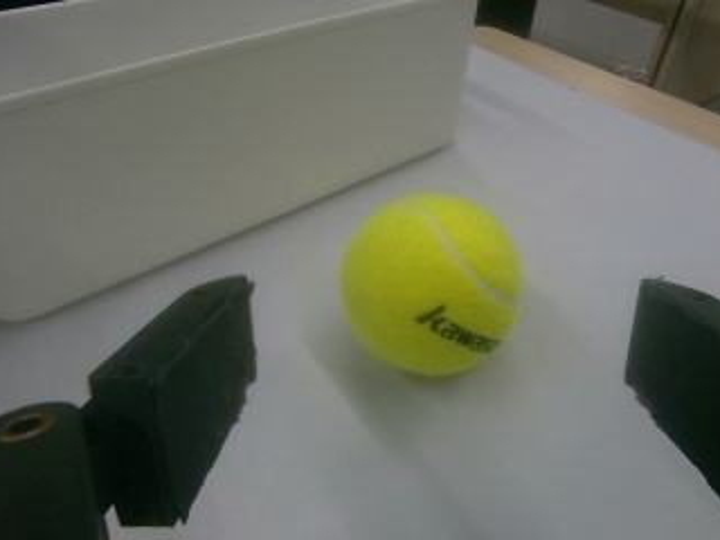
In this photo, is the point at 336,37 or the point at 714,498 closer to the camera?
the point at 714,498

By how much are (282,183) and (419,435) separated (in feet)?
0.46

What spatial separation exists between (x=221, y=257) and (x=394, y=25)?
0.458 ft

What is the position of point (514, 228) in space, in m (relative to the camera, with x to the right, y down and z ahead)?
(0.081, -0.022, 0.253)

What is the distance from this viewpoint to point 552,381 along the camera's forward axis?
187mm

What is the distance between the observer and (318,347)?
0.20 metres

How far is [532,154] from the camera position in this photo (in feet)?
0.99

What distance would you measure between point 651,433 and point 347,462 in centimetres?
11.0

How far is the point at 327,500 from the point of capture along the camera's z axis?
0.16 m

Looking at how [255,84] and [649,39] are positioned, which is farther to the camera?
[649,39]

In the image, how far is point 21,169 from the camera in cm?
18.0

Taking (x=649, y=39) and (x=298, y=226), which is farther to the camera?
(x=649, y=39)

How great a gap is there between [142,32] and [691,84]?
1877mm

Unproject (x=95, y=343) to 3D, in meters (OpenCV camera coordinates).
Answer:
(-0.110, 0.031, 0.213)

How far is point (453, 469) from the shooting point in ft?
0.55

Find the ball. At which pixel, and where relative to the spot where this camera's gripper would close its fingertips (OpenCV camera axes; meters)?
(433,282), offset (0.006, -0.003, 0.041)

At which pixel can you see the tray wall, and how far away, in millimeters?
(190, 145), 210 millimeters

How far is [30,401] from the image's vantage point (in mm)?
195

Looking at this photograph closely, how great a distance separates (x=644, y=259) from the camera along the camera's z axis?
0.759 feet
